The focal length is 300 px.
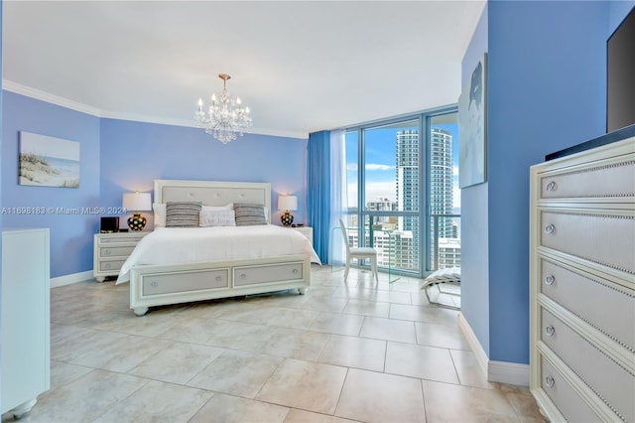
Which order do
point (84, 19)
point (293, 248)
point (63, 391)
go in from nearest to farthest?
point (63, 391)
point (84, 19)
point (293, 248)

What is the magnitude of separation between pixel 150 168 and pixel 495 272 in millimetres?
5040

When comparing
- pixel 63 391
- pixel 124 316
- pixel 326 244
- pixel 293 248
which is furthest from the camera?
pixel 326 244

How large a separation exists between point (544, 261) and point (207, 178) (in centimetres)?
496

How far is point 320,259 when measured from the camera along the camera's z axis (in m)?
5.64

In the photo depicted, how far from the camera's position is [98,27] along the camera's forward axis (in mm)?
2402

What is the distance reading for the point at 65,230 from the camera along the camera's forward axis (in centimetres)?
414

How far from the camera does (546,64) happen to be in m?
1.81

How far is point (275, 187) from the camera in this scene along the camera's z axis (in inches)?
226

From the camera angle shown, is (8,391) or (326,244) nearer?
(8,391)

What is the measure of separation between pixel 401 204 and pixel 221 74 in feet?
10.7

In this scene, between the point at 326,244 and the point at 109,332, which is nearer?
the point at 109,332

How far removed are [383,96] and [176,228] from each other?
3304mm

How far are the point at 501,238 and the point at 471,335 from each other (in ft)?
2.97

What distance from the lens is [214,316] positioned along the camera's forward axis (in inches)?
118

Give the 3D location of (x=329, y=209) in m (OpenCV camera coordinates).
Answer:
(0.23, -0.05, 5.58)

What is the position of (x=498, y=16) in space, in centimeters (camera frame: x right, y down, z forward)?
(114, -122, 187)

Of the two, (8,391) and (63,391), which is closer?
(8,391)

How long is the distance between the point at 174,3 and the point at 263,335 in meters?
2.64

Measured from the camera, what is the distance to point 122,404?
5.35ft

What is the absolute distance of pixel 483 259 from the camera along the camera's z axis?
2012 millimetres

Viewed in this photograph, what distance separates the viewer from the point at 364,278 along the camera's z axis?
180 inches

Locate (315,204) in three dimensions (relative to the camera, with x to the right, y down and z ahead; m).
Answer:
(-0.05, -0.14, 5.75)
